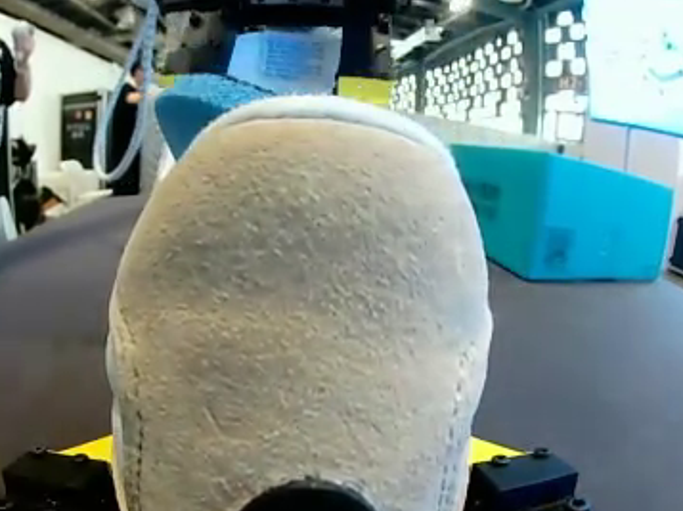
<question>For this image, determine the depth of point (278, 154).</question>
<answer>2.5in</answer>
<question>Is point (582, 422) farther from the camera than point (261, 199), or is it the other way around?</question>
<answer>Point (582, 422)</answer>
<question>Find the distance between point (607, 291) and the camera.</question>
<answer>15.8in</answer>
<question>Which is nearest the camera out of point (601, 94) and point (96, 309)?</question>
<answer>Point (96, 309)</answer>
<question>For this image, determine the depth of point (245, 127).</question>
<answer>2.6in</answer>
